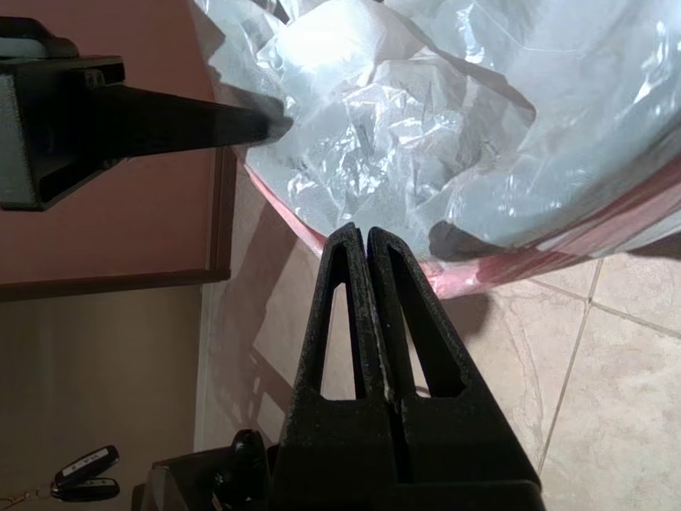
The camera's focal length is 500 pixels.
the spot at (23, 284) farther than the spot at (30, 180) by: 549 mm.
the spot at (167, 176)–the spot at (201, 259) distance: 156 mm.
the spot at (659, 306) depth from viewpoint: 349 mm.
